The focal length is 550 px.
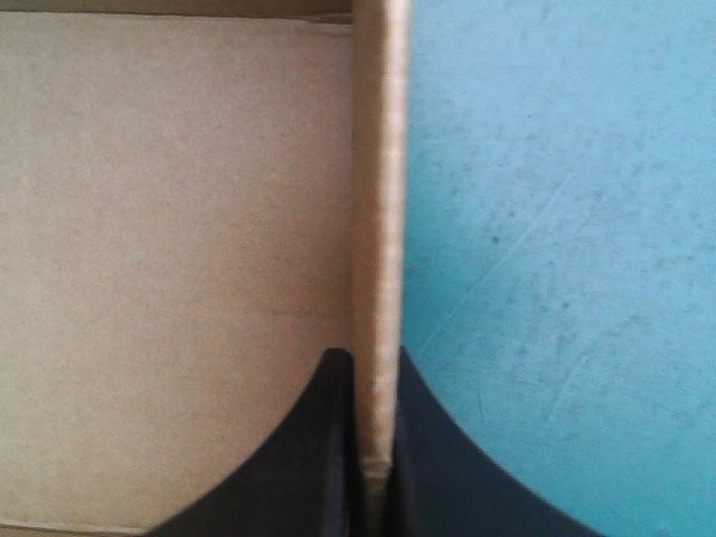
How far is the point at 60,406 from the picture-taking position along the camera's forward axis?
0.611ft

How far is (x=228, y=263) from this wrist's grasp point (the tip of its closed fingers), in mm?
73

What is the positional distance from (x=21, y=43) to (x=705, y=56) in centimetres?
20.8

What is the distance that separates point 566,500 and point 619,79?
0.455 ft

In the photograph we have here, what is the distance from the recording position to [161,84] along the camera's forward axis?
0.169 m

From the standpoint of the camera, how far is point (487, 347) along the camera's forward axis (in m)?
0.184

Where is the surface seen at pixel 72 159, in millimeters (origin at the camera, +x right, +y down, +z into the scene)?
(-89, -26, 174)

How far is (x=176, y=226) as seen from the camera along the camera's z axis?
0.175m

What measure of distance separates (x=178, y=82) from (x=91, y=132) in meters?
0.032

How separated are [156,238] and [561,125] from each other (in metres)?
0.132

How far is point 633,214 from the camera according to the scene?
0.176m

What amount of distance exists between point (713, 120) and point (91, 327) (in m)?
0.207

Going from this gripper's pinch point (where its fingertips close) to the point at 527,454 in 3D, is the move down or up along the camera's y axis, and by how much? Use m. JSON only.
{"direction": "down", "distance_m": 0.039}

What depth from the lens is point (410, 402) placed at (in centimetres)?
9.4

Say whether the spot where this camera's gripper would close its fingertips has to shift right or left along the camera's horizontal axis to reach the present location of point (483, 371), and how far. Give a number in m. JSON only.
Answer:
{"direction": "right", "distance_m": 0.041}

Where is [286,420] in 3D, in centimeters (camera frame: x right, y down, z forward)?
(-1.1, 2.9, 8.9)

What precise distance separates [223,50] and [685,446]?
0.640 ft

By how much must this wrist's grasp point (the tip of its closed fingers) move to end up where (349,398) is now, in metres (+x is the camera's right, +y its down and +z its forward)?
(-0.003, -0.005, -0.026)

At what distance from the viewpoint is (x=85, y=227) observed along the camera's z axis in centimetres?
17.7

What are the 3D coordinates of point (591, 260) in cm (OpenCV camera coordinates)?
(7.5, 0.6, 17.8)

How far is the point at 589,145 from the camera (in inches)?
6.86

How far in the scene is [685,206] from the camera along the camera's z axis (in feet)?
0.573
